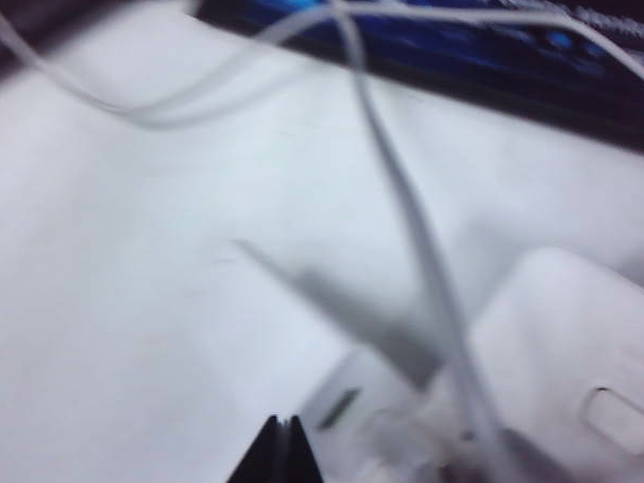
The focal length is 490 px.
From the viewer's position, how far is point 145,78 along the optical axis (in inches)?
9.74

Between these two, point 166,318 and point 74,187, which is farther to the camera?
point 74,187

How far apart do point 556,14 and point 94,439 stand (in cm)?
24.8

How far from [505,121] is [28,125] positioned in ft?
0.77

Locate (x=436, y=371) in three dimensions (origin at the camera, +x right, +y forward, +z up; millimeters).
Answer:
(40, 173, -46)

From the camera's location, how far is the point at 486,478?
133mm

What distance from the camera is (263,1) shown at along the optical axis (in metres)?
0.24

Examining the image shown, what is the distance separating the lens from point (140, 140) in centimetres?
23.6

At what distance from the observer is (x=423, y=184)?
0.20m

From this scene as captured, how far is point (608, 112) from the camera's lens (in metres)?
0.18

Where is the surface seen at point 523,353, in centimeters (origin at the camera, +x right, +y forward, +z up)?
(5.8, 14.2, -3.3)

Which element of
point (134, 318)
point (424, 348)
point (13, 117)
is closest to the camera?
point (424, 348)

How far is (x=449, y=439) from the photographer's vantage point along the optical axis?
0.456 ft

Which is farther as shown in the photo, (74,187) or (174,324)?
(74,187)

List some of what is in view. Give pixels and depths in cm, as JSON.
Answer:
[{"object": "socket", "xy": [580, 334], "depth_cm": 13.9}]

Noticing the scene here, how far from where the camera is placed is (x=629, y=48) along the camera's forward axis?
7.32 inches

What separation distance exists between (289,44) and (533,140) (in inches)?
4.71

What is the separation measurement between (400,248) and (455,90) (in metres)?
0.07
